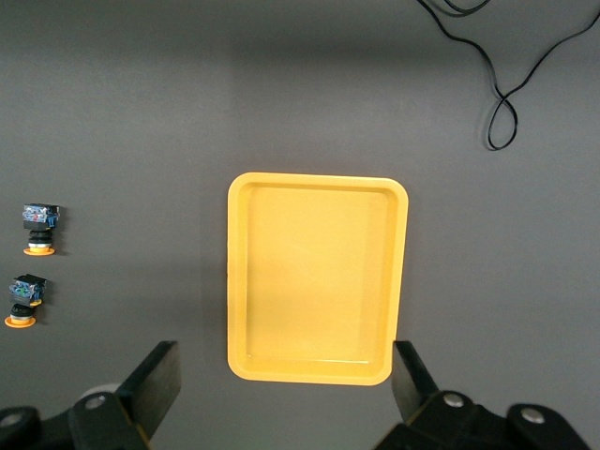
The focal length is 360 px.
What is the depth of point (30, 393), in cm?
63.3
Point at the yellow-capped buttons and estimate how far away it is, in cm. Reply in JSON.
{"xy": [23, 300], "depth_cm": 57.0}
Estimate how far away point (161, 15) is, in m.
0.519
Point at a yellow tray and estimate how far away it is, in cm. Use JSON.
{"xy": [319, 281], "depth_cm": 58.0}
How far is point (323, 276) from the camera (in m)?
0.578
